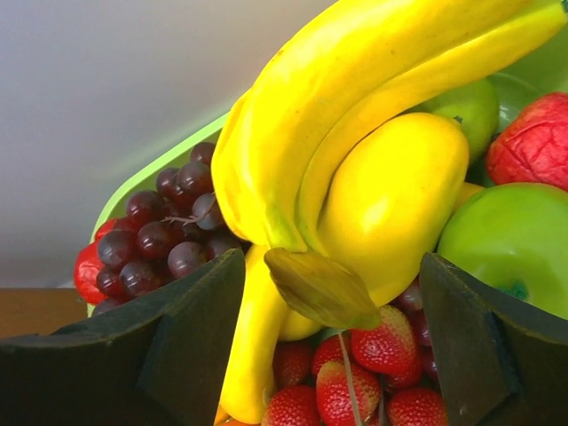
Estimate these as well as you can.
After rotating this photo by 360 degrees, is the green apple to the right or left of the smooth yellow fruit at pixel [391, 204]? Answer: right
Which direction, left or right, is a sideways-moving arm going if it passes over the smooth yellow fruit at pixel [391, 204] before the green apple? Answer: right
